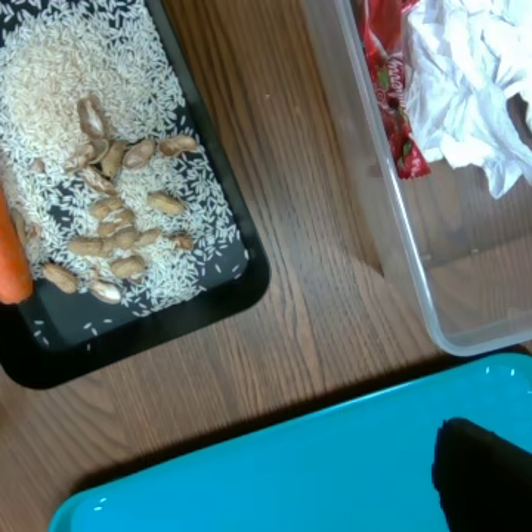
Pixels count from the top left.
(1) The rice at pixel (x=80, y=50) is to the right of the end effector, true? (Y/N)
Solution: N
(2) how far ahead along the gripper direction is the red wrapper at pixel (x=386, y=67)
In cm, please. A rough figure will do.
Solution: About 22 cm
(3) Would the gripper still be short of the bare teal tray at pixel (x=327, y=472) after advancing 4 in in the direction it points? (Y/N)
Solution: Y
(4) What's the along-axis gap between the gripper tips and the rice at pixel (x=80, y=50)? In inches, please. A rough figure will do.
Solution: About 10 in
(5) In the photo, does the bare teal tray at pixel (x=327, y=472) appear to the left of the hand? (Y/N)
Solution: N
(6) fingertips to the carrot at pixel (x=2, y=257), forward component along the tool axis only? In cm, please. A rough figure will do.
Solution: About 21 cm
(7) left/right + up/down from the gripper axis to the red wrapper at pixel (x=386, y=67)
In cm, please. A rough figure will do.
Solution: 10 cm to the right, 6 cm up
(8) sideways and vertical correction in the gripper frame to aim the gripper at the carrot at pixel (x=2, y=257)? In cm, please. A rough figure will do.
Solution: 13 cm to the left, 6 cm down
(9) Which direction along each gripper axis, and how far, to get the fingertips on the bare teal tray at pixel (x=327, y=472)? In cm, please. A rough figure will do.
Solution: 10 cm to the right, 24 cm down, 20 cm forward
